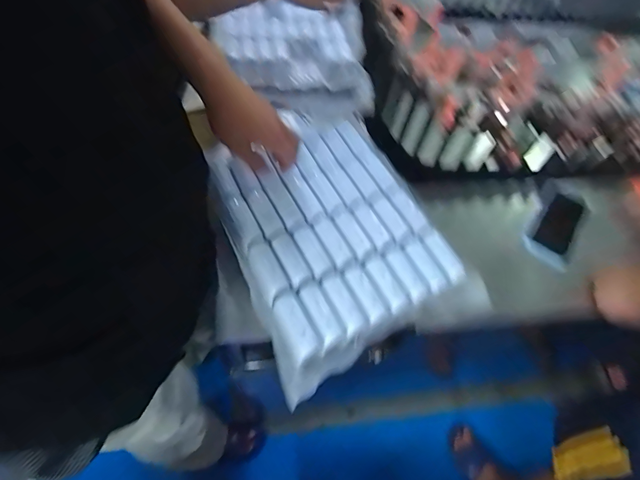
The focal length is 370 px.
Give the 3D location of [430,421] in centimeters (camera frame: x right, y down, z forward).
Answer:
(39.3, 64.9, 130.9)

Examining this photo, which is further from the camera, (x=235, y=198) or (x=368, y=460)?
(x=368, y=460)

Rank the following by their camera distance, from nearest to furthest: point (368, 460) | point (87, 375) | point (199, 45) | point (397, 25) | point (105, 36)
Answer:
point (199, 45) < point (87, 375) < point (105, 36) < point (397, 25) < point (368, 460)

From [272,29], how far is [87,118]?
1.487 ft

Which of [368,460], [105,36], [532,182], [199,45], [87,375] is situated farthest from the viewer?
[368,460]

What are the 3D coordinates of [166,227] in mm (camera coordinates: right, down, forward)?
(-232, -19, 557)

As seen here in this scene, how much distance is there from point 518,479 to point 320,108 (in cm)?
121.3

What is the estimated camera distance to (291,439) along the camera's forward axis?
1.29 metres

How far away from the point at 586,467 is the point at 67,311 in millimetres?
947

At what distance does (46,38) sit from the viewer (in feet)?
1.56

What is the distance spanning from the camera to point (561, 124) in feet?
2.61

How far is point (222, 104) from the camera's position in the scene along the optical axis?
0.42 metres

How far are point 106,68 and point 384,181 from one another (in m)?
0.43

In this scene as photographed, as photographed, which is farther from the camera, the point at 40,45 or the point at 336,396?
the point at 336,396

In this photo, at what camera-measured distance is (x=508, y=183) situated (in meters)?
0.69

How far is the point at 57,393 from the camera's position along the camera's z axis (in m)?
0.41

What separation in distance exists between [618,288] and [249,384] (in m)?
1.07

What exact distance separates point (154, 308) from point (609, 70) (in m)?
1.26

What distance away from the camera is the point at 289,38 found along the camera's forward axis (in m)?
0.78

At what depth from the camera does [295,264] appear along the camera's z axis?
0.47 metres

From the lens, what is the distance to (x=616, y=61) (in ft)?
3.32

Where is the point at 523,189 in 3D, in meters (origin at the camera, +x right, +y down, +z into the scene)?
(0.385, -0.095, 0.695)

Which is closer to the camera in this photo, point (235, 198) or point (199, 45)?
point (199, 45)
